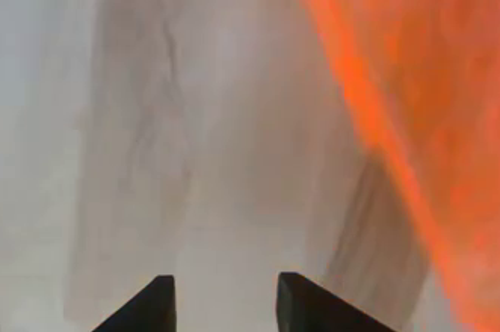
The lid at (x=485, y=118) closer than 63 mm to the fingertips? Answer yes or no. Answer: no
